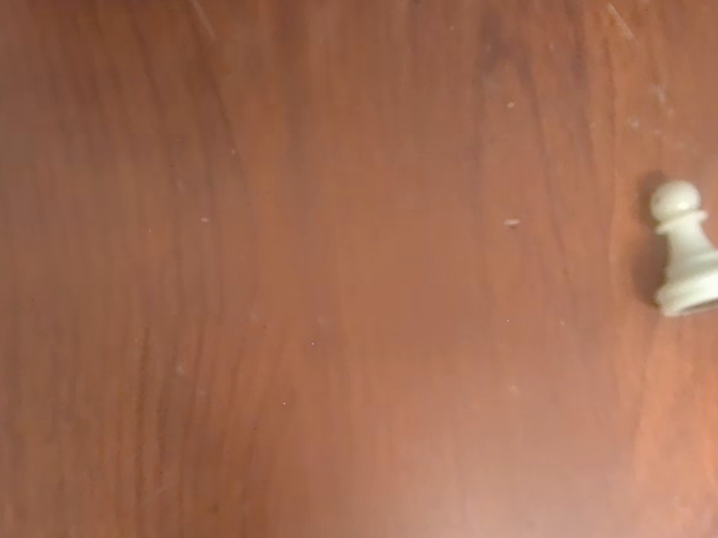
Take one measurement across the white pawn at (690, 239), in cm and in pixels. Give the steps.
True size: about 2.6 cm
Edges: (672, 180), (710, 306)
Size in pixels = sqrt((710 - 672)^2 + (306 - 180)^2) = 132 px
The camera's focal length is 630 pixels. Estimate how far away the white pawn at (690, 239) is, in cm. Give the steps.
Distance from the camera = focal length * true size / size in pixels = 630 * 2.6 / 132 = 12.4 cm
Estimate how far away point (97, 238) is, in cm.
14.3
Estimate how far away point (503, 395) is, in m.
0.139
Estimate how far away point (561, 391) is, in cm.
13.8
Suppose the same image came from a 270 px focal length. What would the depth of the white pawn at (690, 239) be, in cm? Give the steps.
Distance from the camera = focal length * true size / size in pixels = 270 * 2.6 / 132 = 5.3 cm
